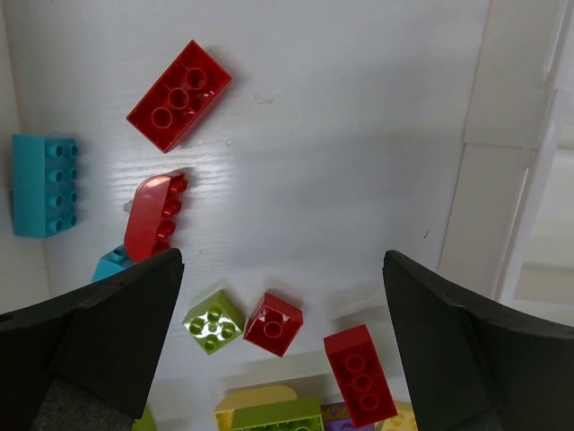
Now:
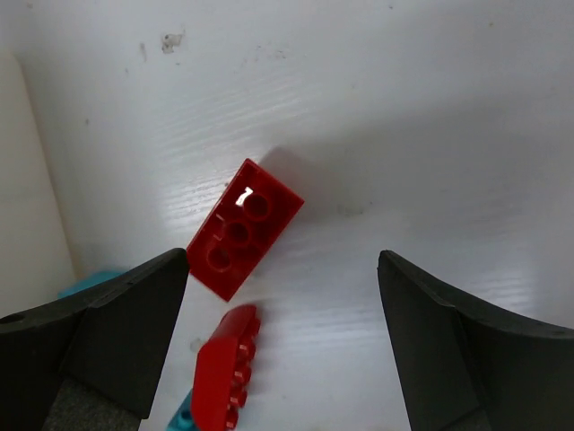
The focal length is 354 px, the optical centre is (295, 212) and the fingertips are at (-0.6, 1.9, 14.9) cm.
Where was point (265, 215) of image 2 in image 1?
[201, 86]
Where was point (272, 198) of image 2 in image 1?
[207, 74]
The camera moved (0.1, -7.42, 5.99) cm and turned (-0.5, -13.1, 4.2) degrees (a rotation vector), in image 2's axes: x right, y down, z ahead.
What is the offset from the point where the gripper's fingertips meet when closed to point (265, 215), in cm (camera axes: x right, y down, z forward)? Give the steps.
In image 1: (201, 86)
Lens distortion: small
Without the rotation = (201, 86) rotated by (0.5, 13.1, -4.2) degrees = (275, 91)
Parallax in y = 91 - 215 = -124 px
Pixels from centre = 91 - 212 = -121 px
Depth = (focal length · move down - pixels from centre · move ahead) / parallax = (354 · (-7.42) - (-121) · 5.99) / (-124) = (-2626.68 - (-724.79)) / (-124) = -1901.89 / (-124) = 15.3 cm
Right of the camera = (x - centre x) · depth / focal length = (265 - 295) · 15.3 / 354 = -1.3 cm
Down from the camera = (y - centre y) · depth / focal length = (215 - 212) · 15.3 / 354 = 0.1 cm
Offset = (right, down, depth) - fingertips = (-1.3, 0.1, 15.3) - (-0.6, 1.9, 14.9) = (-0.7, -1.8, 0.4) cm
If I closed now, would that point be between the fingertips? no
